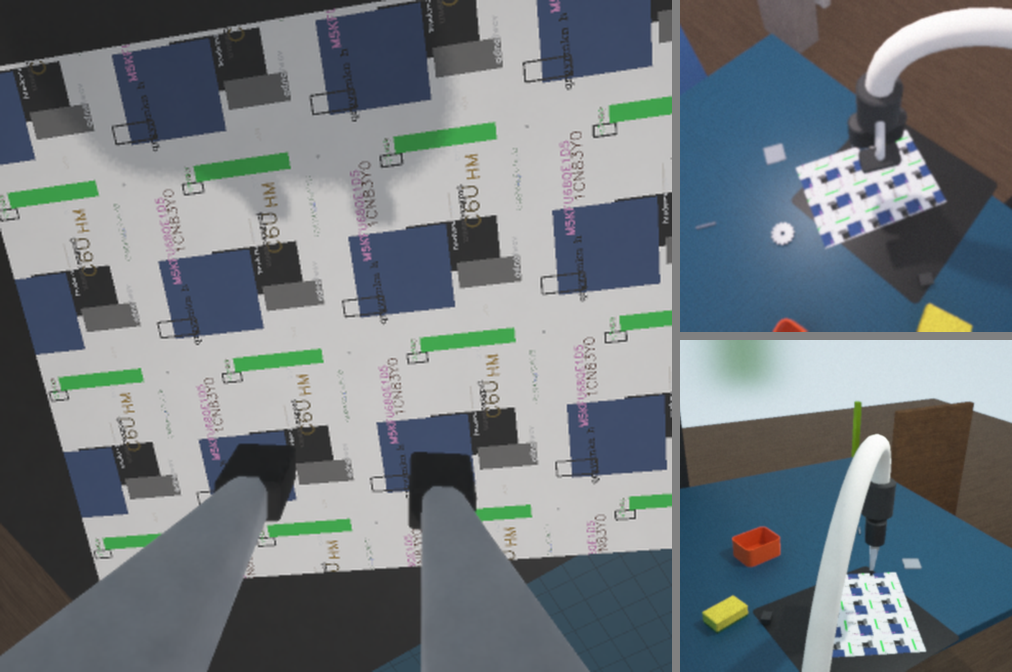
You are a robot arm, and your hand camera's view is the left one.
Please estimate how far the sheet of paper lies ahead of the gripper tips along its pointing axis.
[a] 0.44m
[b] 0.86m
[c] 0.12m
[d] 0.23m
c
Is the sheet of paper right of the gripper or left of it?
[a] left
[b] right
b
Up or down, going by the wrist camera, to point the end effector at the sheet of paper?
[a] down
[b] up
b
